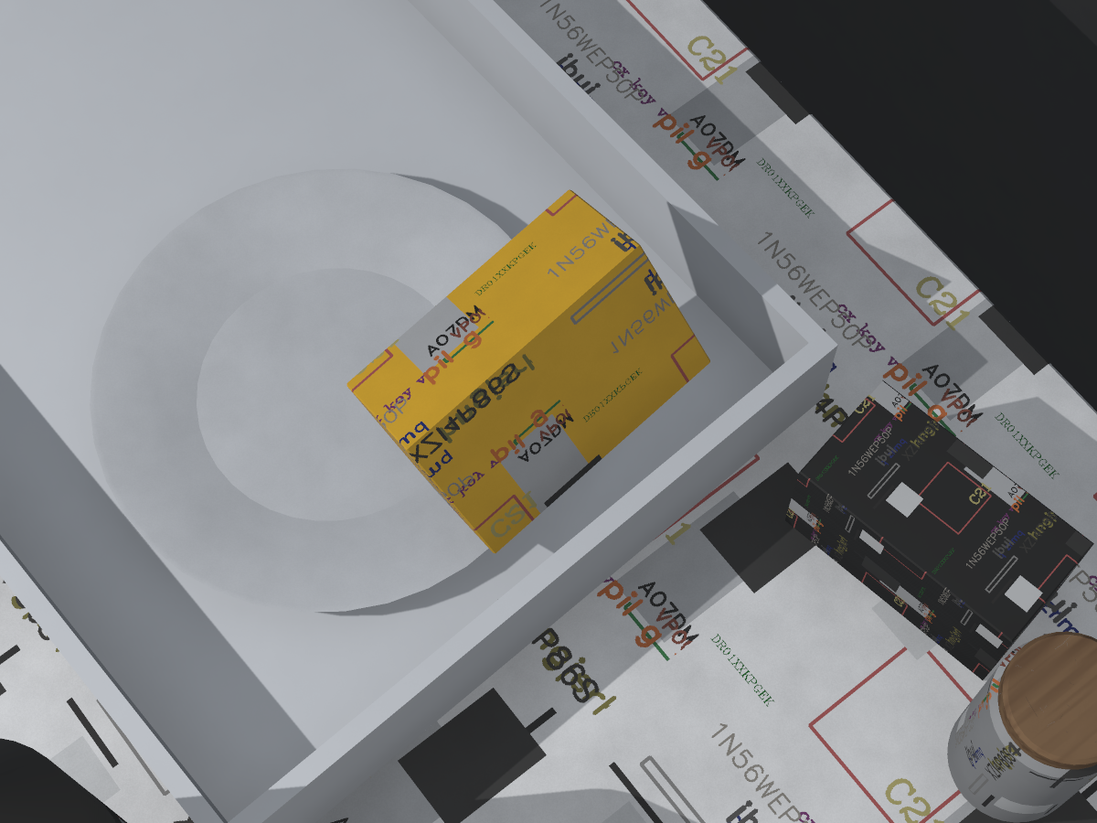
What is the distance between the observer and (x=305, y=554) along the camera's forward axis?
1.05m

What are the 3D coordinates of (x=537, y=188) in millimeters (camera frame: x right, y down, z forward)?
(-6, -128, 1142)

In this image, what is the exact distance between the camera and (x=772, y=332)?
1.06 metres

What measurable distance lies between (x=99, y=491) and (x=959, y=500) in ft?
1.50

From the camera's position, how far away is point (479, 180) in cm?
114.4

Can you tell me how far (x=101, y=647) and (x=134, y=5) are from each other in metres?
0.40

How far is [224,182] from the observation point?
45.15 inches

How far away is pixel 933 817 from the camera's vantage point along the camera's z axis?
3.309 feet

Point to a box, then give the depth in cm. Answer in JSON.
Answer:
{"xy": [532, 368], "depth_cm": 97.1}

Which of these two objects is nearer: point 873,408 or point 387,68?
point 873,408

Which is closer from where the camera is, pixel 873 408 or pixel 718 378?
pixel 873 408

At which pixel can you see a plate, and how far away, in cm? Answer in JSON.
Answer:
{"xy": [269, 398], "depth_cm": 109.2}

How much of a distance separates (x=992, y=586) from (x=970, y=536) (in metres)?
0.03

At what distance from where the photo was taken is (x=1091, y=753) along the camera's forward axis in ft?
2.89

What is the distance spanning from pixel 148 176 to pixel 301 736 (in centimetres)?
34.4

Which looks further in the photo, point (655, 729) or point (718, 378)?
point (718, 378)

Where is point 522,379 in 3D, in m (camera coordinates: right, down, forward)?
(-0.013, -0.016, 0.971)

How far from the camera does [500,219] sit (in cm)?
113.5

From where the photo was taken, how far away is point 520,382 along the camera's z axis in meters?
0.97
